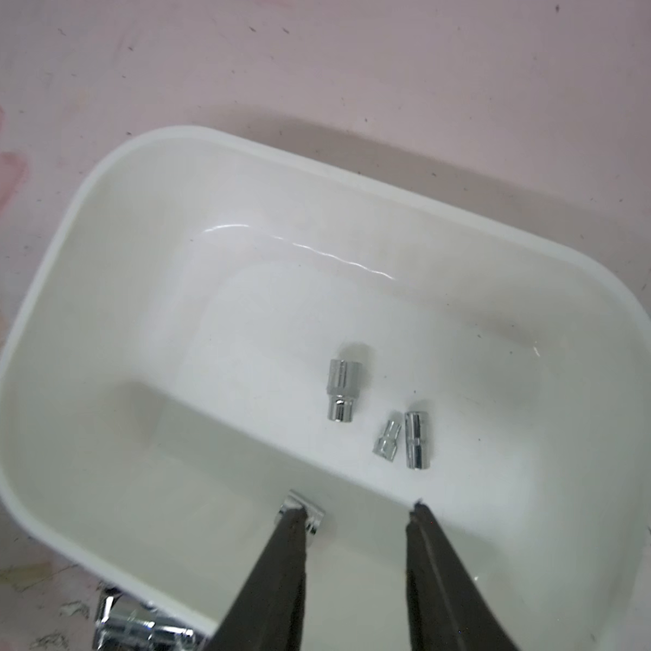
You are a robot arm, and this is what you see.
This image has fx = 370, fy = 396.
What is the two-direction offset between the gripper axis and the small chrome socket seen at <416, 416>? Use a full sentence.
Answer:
The alignment correction needed for the small chrome socket seen at <416, 416> in the gripper's own frame is 3.3 centimetres to the right and 4.0 centimetres down.
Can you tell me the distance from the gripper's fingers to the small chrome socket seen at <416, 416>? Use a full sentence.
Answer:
The small chrome socket seen at <416, 416> sits 10.3 centimetres from the gripper's fingertips.
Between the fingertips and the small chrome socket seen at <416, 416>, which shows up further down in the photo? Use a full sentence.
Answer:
The fingertips are further down in the photo.
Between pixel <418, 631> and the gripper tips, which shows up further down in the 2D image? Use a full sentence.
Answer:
Pixel <418, 631> is further down in the 2D image.
